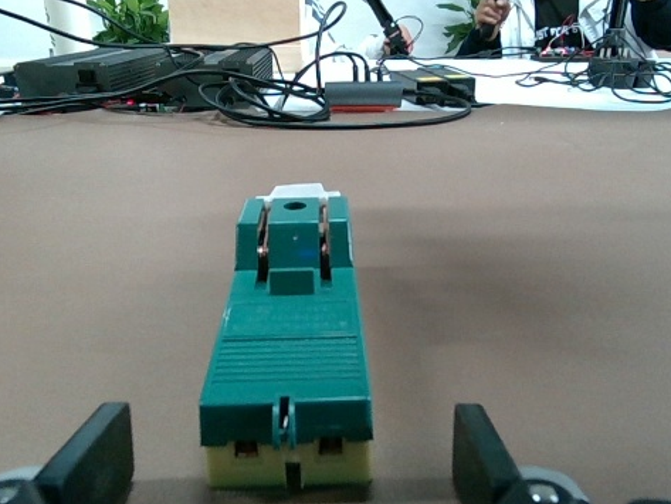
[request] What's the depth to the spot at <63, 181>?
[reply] 41.0 cm
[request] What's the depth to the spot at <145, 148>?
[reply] 49.3 cm
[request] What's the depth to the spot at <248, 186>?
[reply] 38.7 cm
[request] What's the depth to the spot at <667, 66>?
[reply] 82.3 cm
